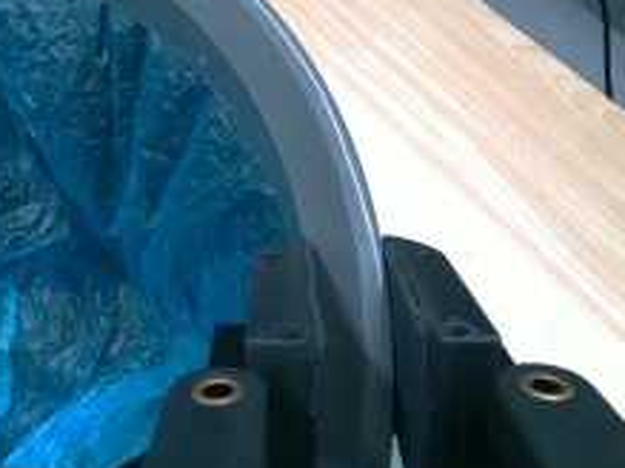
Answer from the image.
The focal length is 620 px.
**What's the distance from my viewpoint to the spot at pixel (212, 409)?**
0.066 meters

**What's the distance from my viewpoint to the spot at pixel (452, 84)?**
0.492 meters

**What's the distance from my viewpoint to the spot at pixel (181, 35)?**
0.143 meters

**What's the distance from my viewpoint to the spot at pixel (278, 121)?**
0.119 meters

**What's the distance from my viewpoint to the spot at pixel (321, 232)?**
0.107 meters

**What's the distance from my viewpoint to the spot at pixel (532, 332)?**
0.396 meters

